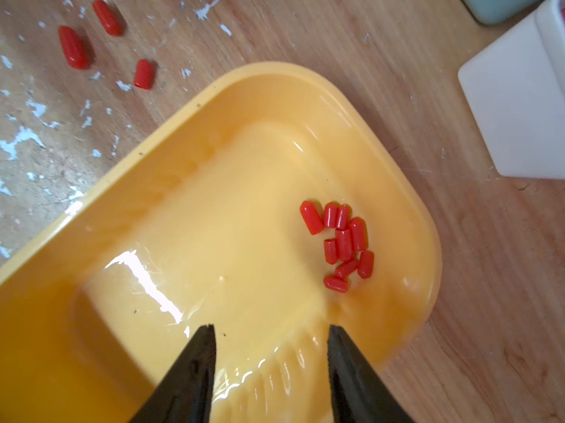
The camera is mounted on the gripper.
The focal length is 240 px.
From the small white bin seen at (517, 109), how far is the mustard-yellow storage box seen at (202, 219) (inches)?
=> 9
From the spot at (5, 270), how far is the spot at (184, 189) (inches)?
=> 4
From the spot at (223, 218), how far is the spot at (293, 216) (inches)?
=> 2
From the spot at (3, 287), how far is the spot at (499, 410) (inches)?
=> 15
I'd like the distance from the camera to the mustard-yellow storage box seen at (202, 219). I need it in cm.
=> 18
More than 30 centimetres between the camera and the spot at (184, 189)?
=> No
